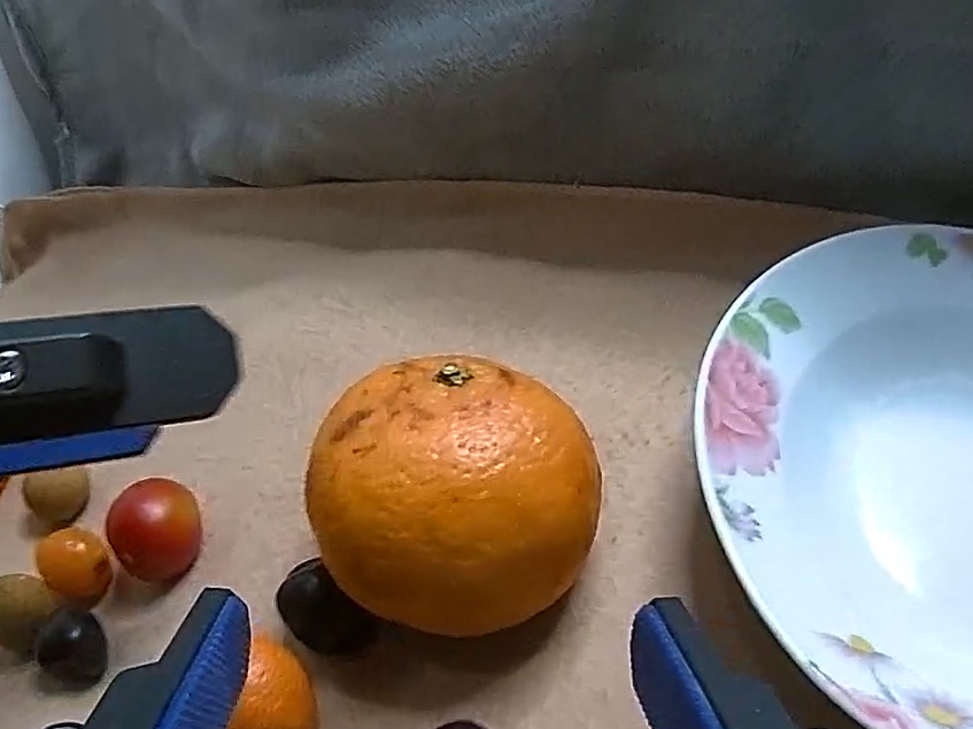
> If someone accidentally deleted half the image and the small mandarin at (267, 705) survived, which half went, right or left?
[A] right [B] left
[A] right
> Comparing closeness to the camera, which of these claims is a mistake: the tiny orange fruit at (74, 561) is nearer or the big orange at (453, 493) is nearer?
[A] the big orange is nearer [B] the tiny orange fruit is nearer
[B] the tiny orange fruit is nearer
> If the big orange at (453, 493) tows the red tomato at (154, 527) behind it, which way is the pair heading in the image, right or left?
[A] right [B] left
[A] right
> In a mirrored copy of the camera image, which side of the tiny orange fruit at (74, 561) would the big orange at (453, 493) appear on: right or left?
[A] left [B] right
[A] left
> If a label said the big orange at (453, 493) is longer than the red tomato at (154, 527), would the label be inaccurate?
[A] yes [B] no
[B] no
